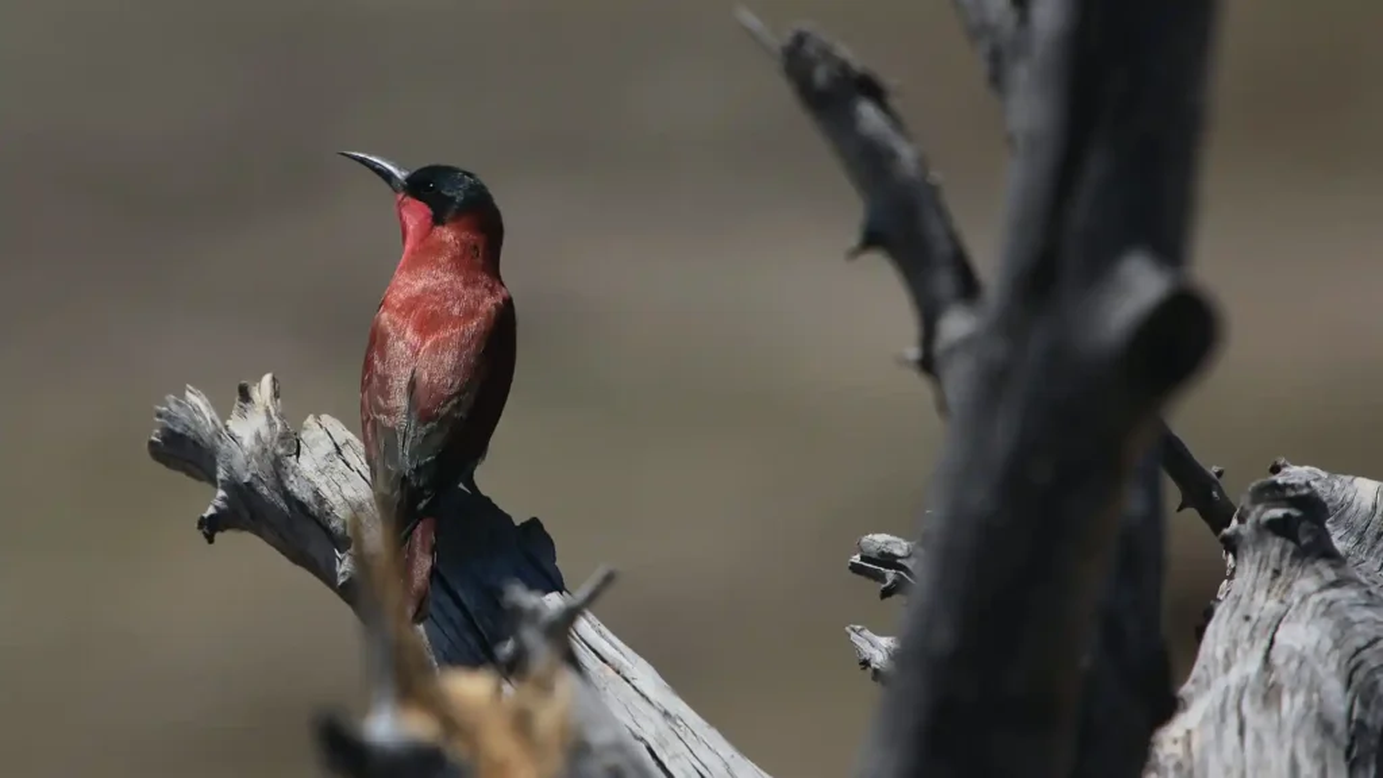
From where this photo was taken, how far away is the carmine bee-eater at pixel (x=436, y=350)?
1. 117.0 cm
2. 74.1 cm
1.
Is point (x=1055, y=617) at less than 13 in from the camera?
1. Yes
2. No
2.
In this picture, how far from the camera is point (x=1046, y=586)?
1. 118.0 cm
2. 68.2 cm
2.
